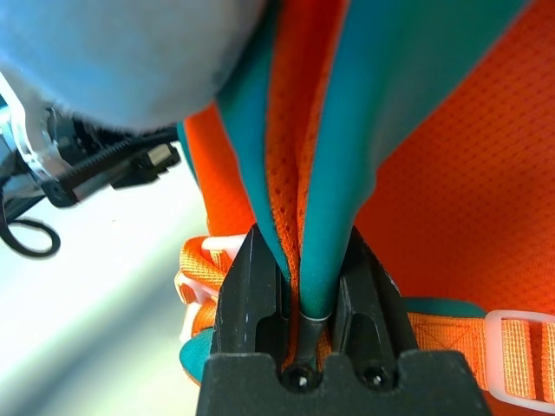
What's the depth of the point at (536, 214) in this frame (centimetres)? 11.5 centimetres
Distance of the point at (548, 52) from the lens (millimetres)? 94 millimetres
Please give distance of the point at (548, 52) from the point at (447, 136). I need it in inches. 1.3 inches
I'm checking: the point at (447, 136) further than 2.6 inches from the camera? yes
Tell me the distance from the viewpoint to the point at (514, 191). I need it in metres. 0.114 metres
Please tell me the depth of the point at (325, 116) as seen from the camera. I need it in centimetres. 6.5 centimetres
